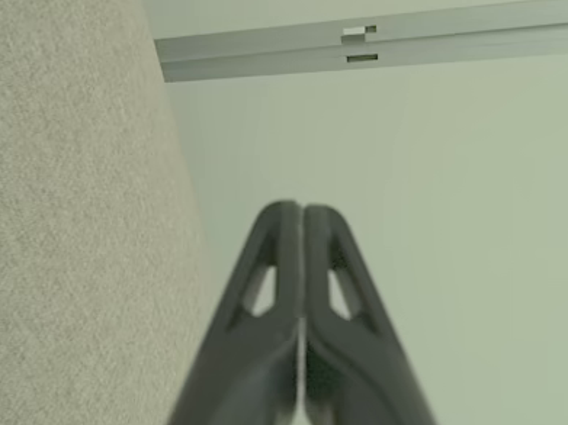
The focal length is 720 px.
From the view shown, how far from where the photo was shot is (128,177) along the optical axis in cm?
33.6

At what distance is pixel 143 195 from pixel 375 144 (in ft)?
1.722

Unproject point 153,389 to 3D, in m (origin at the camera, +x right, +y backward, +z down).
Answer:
(-0.066, -0.356, 0.089)

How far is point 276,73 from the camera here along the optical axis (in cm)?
78.4

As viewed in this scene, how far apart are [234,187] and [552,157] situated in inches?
15.04

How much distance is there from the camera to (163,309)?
1.223ft

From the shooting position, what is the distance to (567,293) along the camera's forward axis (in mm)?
963

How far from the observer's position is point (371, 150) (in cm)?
84.5

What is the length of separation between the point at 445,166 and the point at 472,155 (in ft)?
0.112

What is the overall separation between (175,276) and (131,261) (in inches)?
2.50

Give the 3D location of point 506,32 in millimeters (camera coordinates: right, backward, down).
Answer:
(232, -740, -190)

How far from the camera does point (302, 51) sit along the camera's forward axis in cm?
76.5

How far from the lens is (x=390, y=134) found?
828mm

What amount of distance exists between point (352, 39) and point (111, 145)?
0.486 metres

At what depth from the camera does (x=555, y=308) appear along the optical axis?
0.978m

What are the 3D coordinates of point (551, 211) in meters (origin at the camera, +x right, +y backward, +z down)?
(0.328, -0.880, -0.003)

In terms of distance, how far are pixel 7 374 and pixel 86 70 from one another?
0.132m

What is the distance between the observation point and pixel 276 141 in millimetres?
843
